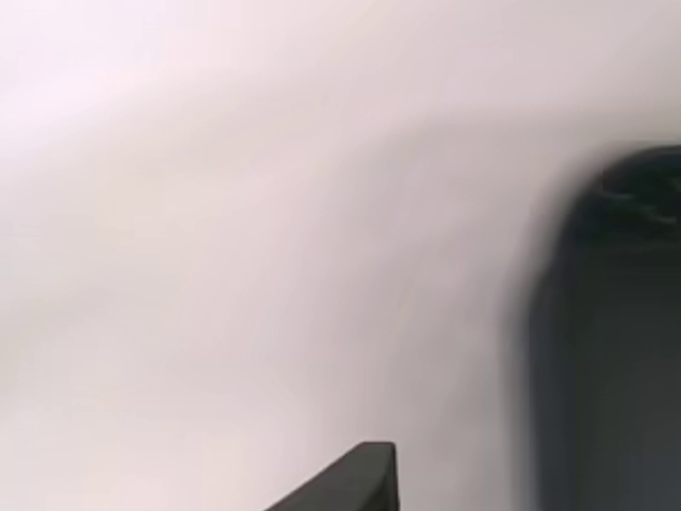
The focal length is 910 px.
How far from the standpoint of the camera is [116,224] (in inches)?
9.80

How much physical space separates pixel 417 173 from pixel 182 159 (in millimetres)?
63

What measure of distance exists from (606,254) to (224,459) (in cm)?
11.7

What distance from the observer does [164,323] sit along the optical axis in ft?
0.800

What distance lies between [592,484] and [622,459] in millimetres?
11

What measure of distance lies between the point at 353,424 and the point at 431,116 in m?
0.087

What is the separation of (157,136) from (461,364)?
0.333ft

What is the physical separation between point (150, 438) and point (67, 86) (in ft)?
0.316

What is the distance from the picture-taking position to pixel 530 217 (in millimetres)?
247

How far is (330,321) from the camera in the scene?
9.60 inches

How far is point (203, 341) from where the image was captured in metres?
0.243

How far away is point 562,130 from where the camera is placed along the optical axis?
249 mm

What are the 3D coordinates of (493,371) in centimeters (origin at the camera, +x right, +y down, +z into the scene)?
(4.2, 3.2, 24.1)

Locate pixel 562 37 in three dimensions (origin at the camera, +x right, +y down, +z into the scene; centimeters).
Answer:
(6.3, -6.1, 25.5)

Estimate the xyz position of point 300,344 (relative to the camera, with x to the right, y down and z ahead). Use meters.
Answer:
(-0.010, 0.024, 0.243)

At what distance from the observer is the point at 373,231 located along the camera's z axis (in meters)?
0.248

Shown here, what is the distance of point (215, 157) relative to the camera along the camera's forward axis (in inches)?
9.92

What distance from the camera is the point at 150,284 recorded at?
0.806ft
